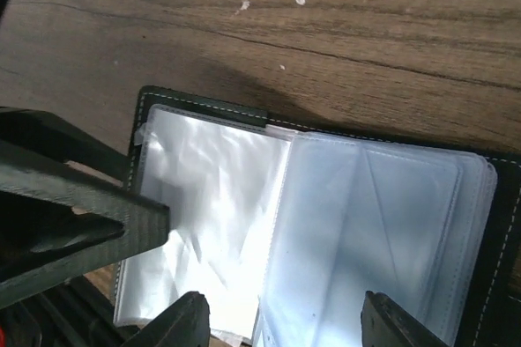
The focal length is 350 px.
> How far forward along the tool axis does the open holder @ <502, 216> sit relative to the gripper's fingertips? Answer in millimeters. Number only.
24
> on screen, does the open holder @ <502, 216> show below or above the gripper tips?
above
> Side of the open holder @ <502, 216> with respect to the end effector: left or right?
right
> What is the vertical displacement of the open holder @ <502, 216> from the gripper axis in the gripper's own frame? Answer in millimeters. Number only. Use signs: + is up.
18
